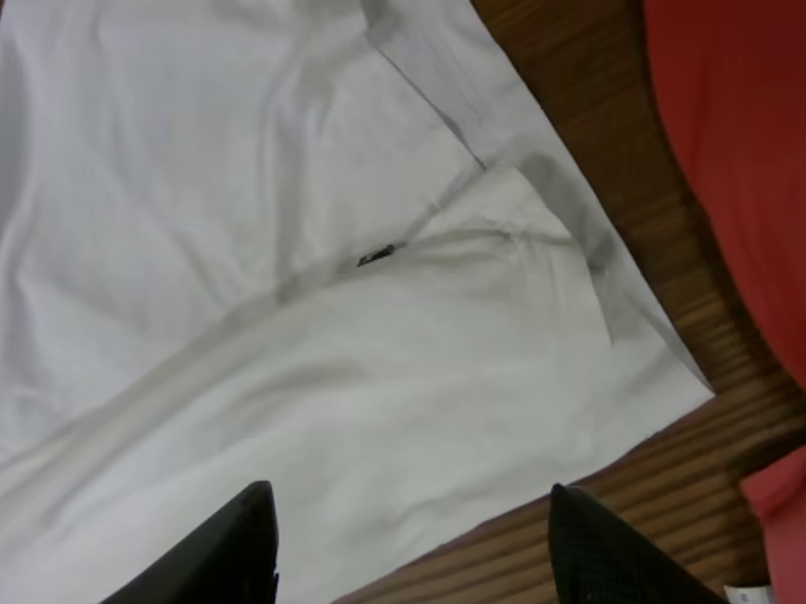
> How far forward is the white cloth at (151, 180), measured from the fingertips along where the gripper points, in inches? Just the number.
7.9
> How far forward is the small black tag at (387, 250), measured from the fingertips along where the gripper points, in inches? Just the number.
6.3
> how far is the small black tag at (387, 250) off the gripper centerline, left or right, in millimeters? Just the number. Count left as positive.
18
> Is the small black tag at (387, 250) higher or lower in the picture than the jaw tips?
Higher.
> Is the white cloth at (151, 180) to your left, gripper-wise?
Yep.
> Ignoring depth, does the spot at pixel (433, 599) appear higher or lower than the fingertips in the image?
Lower.
